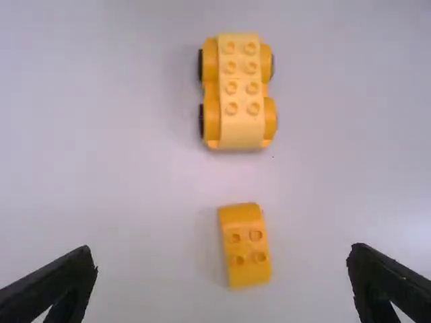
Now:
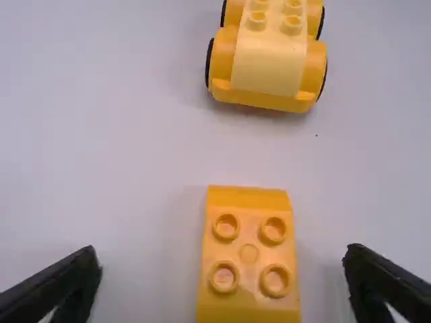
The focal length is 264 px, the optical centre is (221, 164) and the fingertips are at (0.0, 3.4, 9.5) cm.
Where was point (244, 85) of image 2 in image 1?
[228, 145]
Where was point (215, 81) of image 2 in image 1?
[210, 141]
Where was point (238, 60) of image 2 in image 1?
[224, 132]
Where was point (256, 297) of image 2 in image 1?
[253, 265]
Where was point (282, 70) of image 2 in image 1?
[251, 136]
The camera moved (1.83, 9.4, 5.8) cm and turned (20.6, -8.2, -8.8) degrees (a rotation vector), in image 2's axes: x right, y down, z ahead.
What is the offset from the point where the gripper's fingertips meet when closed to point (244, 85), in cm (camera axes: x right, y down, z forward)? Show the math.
In image 1: (228, 145)
Lens distortion: small
With the camera's turn undone = (228, 145) rotated by (-20.6, 8.2, 8.8) degrees = (263, 247)
Shift in y = 247 - 85 = 162 px
Pixels from centre = 247 - 164 = 83 px
Depth = (focal length · move down - pixels from centre · move ahead) / shift = (264 · 9.4 - 83 · 5.8) / 162 = (2481.6 - 481.4) / 162 = 2000.2 / 162 = 12.3 cm
Right of the camera = (x - centre x) · depth / focal length = (244 - 221) · 12.3 / 264 = 1.1 cm
Down from the camera = (y - centre y) · depth / focal length = (85 - 164) · 12.3 / 264 = -3.7 cm
From the fingertips = (right, down, depth) - fingertips = (1.1, -3.7, 12.3) - (0.0, 3.4, 9.5) = (1.1, -7.1, 2.8) cm
Between the fingers? no
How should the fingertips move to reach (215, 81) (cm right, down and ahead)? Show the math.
In image 1: (210, 141)
Lens distortion: small
With the camera's turn undone = (210, 141) rotated by (-20.6, 8.2, 8.8) degrees = (245, 239)
Shift in y = 239 - 81 = 158 px
Pixels from centre = 239 - 164 = 75 px
Depth = (focal length · move down - pixels from centre · move ahead) / shift = (264 · 9.4 - 75 · 5.8) / 158 = (2481.6 - 435) / 158 = 2046.6 / 158 = 13.0 cm
Right of the camera = (x - centre x) · depth / focal length = (215 - 221) · 13.0 / 264 = -0.3 cm
Down from the camera = (y - centre y) · depth / focal length = (81 - 164) · 13.0 / 264 = -4.1 cm
From the fingertips = (right, down, depth) - fingertips = (-0.3, -4.1, 13.0) - (0.0, 3.4, 9.5) = (-0.3, -7.5, 3.5) cm
Between the fingers? no
